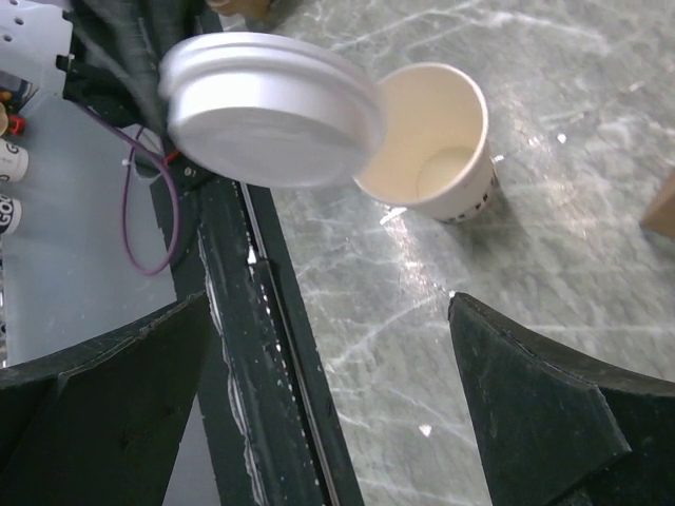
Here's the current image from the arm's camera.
Prompt: distance from camera to the open cup seen at (432,148)?
Response: 33.7cm.

Prompt: What depth would a depth sensor at the camera report for the spot at pixel (218,64)?
Response: 12.9cm.

Prompt: Out of the spot at pixel (602,200) and the spot at pixel (123,62), which one is the farther away?
Response: The spot at pixel (602,200).

Prompt: Checking: how far is the open cup seen at (432,148) from the spot at pixel (218,64)?
Response: 23.7cm.

Prompt: I need to know which of the spot at pixel (555,429) and the spot at pixel (439,345) is farther from the camera.
Response: The spot at pixel (439,345).

Prompt: which of the spot at pixel (411,84) and the spot at pixel (398,224) does the camera see from farther away
Response: The spot at pixel (398,224).

